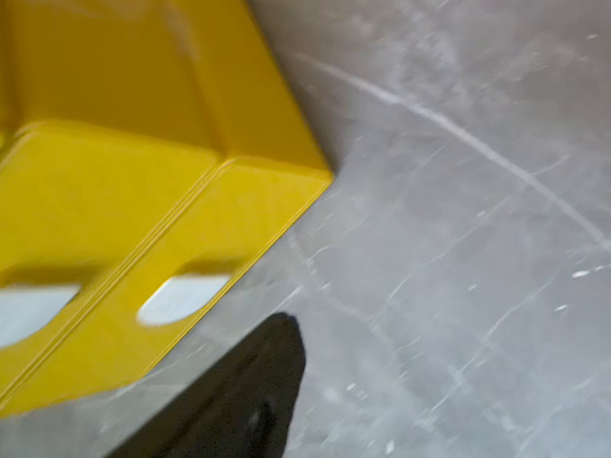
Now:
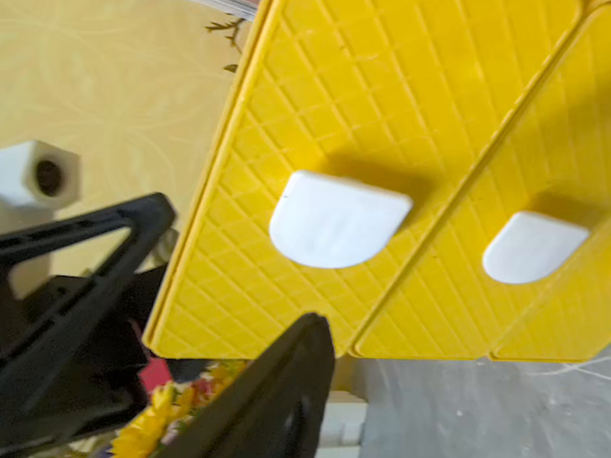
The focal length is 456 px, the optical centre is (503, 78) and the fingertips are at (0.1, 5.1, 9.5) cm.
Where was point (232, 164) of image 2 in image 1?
out of view
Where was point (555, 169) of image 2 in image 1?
[23, 246]
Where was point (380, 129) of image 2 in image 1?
out of view
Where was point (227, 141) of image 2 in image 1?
out of view
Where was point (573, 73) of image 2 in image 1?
[19, 175]
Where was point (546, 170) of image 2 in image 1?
[10, 249]
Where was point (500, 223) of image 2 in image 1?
out of view
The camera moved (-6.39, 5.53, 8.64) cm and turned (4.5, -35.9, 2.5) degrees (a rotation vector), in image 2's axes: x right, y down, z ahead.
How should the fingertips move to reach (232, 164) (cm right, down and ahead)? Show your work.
Match in image 1: out of view, so can't triangulate
Depth ≈ 13.5 cm
Right of the camera ≈ -8.1 cm
Down from the camera ≈ 2.4 cm
From the fingertips = (right, down, depth) - fingertips = (-8.1, 2.4, 13.5) - (0.1, 5.1, 9.5) = (-8.2, -2.7, 4.0) cm
Between the fingers? no
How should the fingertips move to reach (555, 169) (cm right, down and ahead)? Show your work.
Match in image 1: (23, 246)
Lens distortion: small
Without the rotation = (23, 246) rotated by (-4.5, 35.9, -2.5) degrees = (418, 240)
Shift in x = 418 - 555 = -137 px
Pixels from centre = 418 - 503 = -85 px
Depth = (focal length · move right - pixels from centre · move ahead) / shift = (456 · (-6.39) - (-85) · 8.64) / (-137) = (-2913.84 - (-734.4)) / (-137) = -2179.44 / (-137) = 15.9 cm
Right of the camera ≈ 1.8 cm
Down from the camera ≈ 2.9 cm
From the fingertips = (right, down, depth) - fingertips = (1.8, 2.9, 15.9) - (0.1, 5.1, 9.5) = (1.7, -2.2, 6.4) cm
Between the fingers? no
